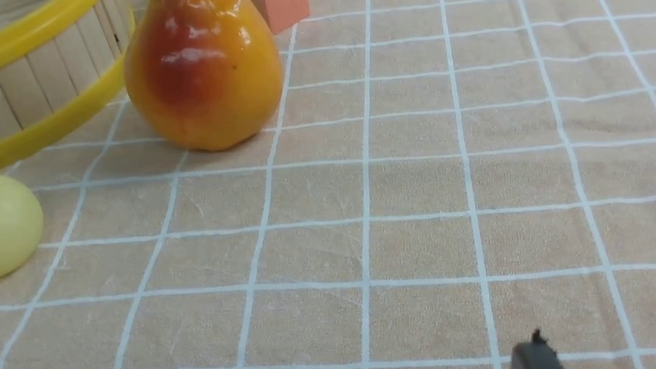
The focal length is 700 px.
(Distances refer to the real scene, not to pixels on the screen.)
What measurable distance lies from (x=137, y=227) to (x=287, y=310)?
0.317 feet

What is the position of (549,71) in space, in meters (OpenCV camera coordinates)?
(0.124, -0.063, 0.393)

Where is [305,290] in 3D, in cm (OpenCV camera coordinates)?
(-1.0, 4.5, 29.5)

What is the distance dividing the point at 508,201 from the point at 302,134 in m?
0.119

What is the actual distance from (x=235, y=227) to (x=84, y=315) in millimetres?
77

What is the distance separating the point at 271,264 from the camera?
0.309 metres

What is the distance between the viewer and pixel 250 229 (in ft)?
1.074

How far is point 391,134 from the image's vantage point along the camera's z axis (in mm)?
369

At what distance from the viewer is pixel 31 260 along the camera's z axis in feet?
1.092

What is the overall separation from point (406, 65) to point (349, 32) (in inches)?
2.26

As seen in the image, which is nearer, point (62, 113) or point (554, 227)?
point (554, 227)

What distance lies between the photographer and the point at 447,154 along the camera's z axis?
0.350m

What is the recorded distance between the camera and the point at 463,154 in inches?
13.72

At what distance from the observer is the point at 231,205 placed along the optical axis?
1.126ft

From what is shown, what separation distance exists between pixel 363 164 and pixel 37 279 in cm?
16.4

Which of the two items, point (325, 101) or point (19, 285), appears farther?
point (325, 101)

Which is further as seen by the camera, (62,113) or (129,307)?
(62,113)

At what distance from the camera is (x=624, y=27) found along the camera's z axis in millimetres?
416

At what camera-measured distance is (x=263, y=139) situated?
0.380 metres

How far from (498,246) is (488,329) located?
45mm

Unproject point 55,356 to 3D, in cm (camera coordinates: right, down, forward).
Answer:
(-11.2, 7.1, 28.6)
